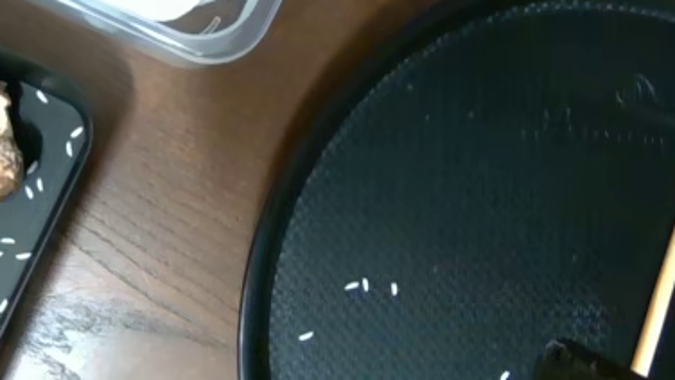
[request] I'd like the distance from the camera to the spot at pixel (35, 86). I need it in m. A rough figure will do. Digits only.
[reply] 0.24
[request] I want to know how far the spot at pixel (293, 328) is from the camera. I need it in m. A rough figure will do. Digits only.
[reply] 0.28
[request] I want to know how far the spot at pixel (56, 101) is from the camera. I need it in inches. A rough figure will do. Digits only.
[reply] 10
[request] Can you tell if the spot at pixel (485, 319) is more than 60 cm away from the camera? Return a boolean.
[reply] false
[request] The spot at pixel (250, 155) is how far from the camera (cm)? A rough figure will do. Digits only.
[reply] 27
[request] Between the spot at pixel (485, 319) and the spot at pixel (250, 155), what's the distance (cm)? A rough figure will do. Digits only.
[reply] 14
